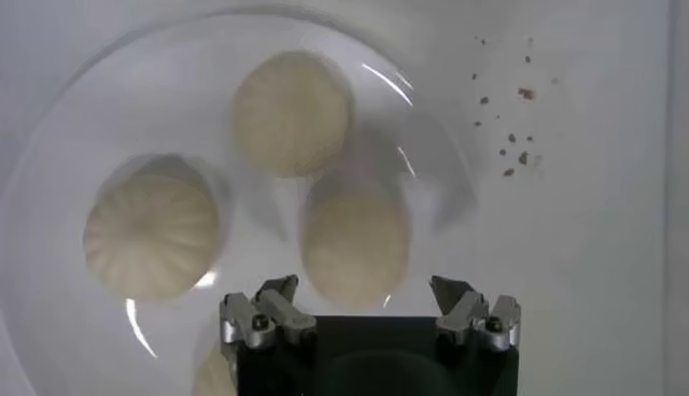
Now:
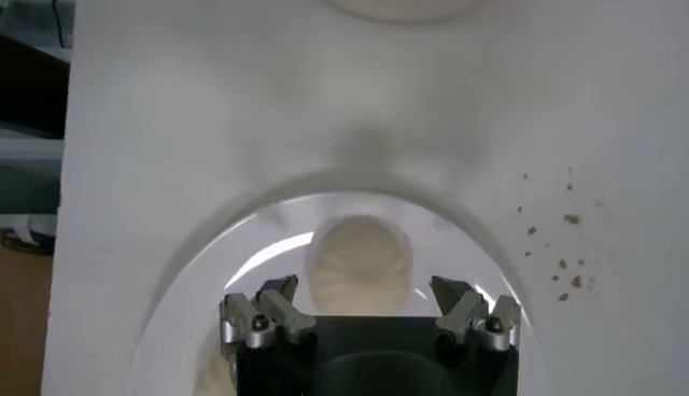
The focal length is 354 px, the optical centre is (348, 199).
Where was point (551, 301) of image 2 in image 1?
[497, 176]
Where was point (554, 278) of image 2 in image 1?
[502, 152]
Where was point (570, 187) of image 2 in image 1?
[528, 59]
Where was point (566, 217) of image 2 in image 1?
[521, 91]
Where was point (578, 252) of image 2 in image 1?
[528, 127]
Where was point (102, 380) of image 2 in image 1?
out of view
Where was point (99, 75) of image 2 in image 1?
out of view
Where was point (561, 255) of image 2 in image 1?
[511, 129]
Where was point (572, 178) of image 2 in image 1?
[531, 49]
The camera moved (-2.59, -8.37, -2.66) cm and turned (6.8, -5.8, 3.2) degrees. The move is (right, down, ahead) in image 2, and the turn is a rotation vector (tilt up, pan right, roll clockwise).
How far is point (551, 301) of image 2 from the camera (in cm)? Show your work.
Match in image 1: (497, 176)
Lens distortion: small
Without the rotation = (497, 176) rotated by (-6.8, 5.8, -3.2) degrees = (540, 208)
Parallax in y = 208 - 301 = -93 px
Pixels from centre = 208 - 199 = 9 px
Depth = (focal length * move down - pixels from centre * move ahead) / parallax = (354 * (-8.37) - 9 * (-2.66)) / (-93) = (-2962.98 - (-23.94)) / (-93) = -2939.04 / (-93) = 31.6 cm
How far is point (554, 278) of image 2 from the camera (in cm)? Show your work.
Match in image 1: (502, 152)
Lens distortion: small
Without the rotation = (502, 152) rotated by (-6.8, 5.8, -3.2) degrees = (543, 183)
Parallax in y = 183 - 278 = -95 px
Pixels from centre = 183 - 199 = -16 px
Depth = (focal length * move down - pixels from centre * move ahead) / parallax = (354 * (-8.37) - (-16) * (-2.66)) / (-95) = (-2962.98 - 42.56) / (-95) = -3005.54 / (-95) = 31.6 cm
